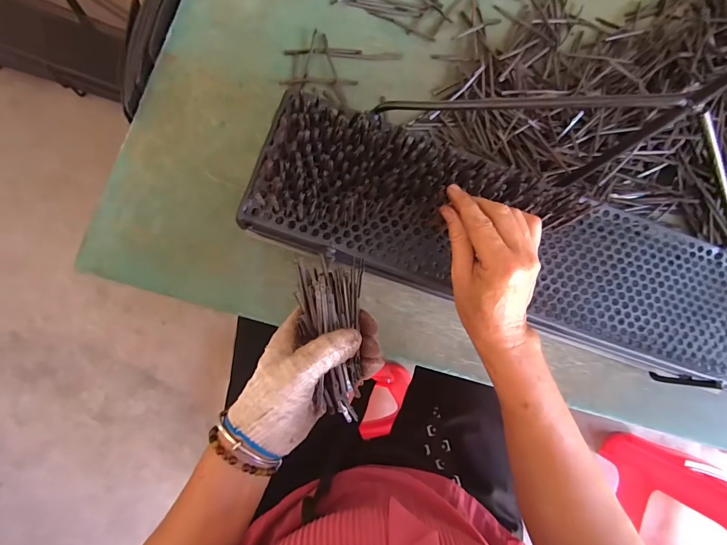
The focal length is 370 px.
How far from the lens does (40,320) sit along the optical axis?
951 millimetres

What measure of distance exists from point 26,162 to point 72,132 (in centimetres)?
14.8

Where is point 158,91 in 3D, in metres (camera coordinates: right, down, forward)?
(-0.237, -0.209, 0.433)

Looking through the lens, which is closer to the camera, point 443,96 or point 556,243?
point 556,243

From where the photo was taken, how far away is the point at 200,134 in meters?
0.438

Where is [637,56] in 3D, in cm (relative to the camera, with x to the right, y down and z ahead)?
(38.4, -30.3, 52.5)

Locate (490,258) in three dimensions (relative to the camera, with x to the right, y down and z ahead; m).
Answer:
(0.094, -0.011, 0.279)

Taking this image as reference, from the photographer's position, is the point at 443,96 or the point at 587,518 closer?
the point at 587,518

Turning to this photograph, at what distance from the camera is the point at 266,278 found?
431 millimetres

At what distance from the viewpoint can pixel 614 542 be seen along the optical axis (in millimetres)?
279

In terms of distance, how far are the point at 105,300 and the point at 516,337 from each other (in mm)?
1018

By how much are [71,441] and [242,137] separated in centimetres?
94.9

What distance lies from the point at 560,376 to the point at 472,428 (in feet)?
0.418

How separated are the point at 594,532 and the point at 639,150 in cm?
44.2

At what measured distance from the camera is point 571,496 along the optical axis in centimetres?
29.2

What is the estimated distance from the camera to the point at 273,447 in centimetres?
28.8

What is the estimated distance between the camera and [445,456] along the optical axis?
0.455m

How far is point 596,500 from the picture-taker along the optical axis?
29.1cm

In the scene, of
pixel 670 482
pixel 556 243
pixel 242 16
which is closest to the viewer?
pixel 556 243

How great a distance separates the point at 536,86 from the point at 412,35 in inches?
7.00

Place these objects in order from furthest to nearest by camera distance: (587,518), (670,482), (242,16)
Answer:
(670,482) → (242,16) → (587,518)

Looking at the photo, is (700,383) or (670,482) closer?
(700,383)

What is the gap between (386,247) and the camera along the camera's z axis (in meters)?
0.366
